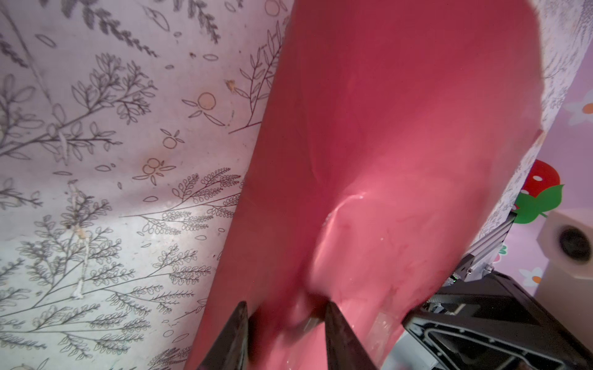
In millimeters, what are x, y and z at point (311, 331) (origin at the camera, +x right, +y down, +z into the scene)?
(11, 59, 95)

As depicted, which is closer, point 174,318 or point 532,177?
point 174,318

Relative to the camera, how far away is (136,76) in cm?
9.1

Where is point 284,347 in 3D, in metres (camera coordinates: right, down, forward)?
(-0.001, 0.061, 0.088)

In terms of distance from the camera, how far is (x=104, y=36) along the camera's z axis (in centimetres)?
8.3

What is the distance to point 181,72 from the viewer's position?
98mm

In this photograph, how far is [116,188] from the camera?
0.337ft

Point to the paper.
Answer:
(384,160)

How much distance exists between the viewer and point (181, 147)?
0.360 feet

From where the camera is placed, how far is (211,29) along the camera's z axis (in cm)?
9.8

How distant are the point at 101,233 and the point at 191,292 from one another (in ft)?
0.217

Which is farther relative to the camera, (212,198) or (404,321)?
(404,321)

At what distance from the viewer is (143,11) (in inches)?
3.36

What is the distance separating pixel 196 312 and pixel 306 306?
10.7 cm

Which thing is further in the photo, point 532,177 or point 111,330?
point 532,177

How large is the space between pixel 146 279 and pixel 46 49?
111mm

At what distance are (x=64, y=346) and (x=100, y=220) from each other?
0.255 feet

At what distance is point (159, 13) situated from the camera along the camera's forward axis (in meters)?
0.088
